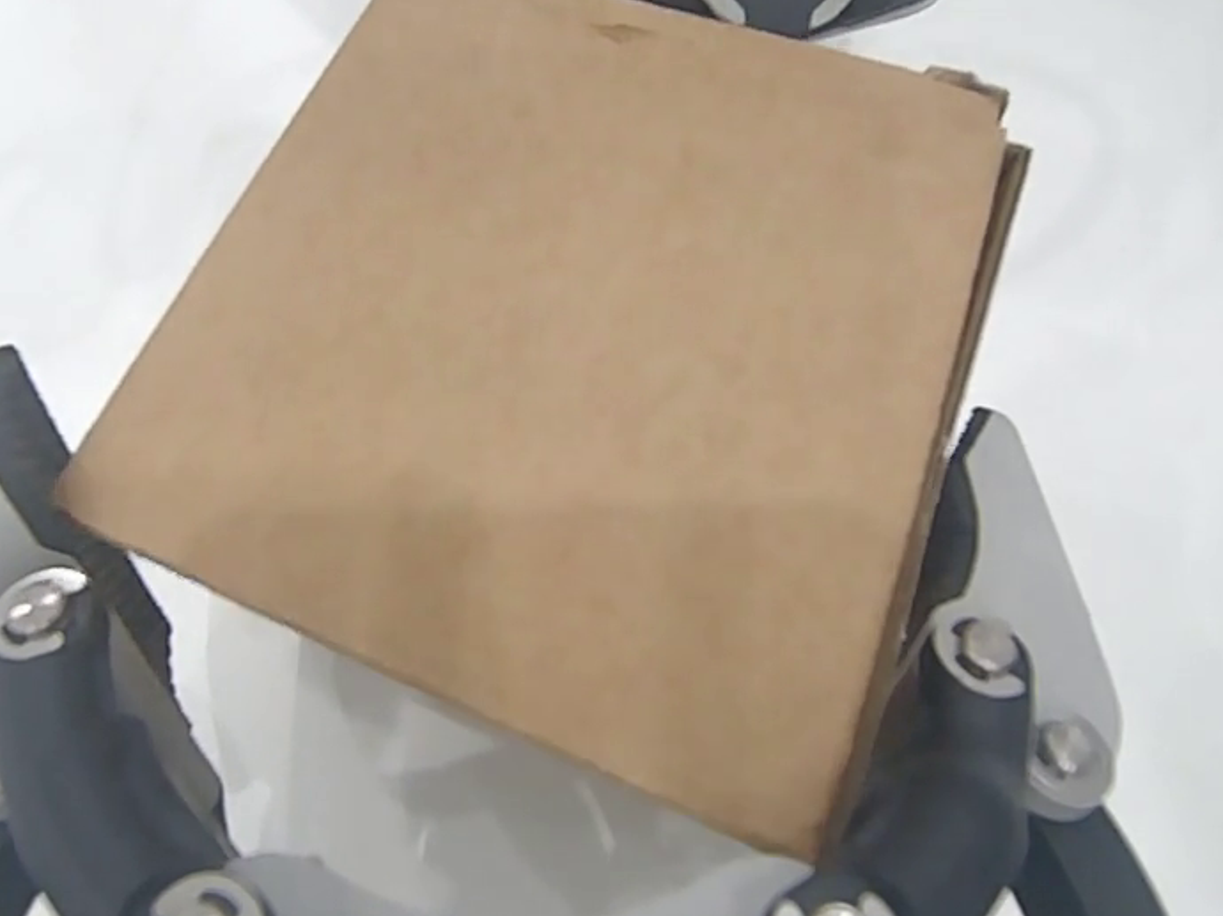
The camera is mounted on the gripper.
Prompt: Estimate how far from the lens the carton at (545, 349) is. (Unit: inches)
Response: about 3.6 in

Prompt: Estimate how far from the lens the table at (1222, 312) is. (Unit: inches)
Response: about 6.7 in

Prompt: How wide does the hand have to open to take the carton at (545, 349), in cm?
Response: about 8.5 cm

